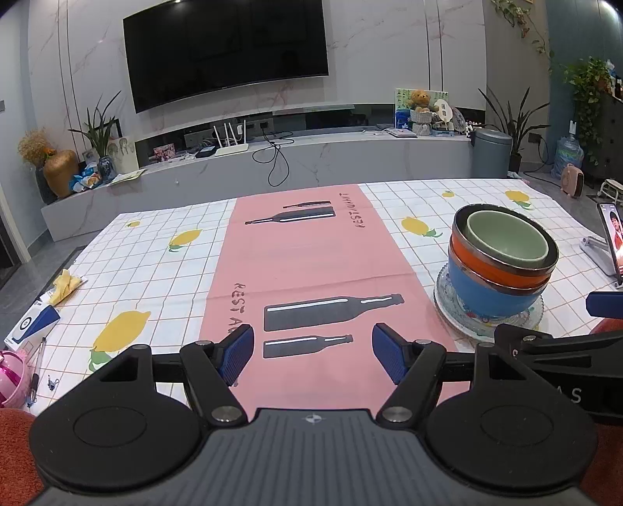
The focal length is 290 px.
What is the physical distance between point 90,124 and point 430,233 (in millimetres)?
2069

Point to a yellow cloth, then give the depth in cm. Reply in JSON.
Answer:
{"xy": [66, 286], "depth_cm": 40.2}

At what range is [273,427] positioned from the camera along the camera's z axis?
0.183 ft

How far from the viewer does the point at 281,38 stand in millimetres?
1291

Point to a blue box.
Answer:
(31,323)

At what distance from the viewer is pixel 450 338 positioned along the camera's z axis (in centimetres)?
29.9

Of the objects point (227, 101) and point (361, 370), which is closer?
point (361, 370)

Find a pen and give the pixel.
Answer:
(36,373)

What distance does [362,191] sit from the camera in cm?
65.7

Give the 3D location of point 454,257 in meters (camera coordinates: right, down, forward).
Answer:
(0.146, -0.003, 0.273)

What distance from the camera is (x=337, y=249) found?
46.7cm

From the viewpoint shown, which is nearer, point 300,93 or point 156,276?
point 156,276

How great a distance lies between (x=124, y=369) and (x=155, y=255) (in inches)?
19.45

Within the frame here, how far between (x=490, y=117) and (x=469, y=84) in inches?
12.32

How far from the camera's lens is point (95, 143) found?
142.4 centimetres

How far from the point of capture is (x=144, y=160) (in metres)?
1.712

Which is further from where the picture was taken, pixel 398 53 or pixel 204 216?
pixel 398 53

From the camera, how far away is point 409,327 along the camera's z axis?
1.052 ft

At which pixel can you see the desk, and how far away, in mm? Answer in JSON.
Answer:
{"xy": [164, 264], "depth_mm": 476}

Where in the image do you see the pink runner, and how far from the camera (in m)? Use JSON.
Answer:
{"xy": [308, 268], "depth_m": 0.431}

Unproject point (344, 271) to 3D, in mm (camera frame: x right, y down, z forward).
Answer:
(47, 16, 417)

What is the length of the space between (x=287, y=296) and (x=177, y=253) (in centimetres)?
25.6
